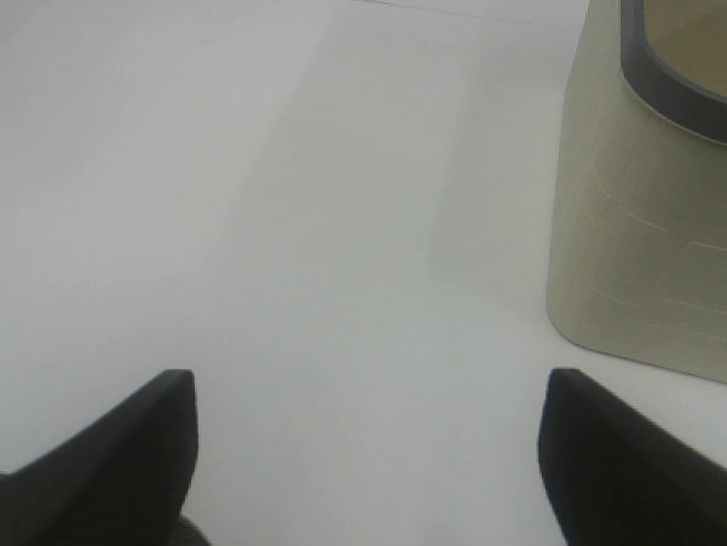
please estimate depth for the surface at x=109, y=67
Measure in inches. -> 23 inches
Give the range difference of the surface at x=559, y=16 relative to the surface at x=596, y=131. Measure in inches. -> 13 inches
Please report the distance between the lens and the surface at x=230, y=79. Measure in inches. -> 23 inches
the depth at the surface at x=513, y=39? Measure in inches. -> 25 inches
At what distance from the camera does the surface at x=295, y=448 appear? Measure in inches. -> 14 inches
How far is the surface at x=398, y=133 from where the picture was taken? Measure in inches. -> 21 inches
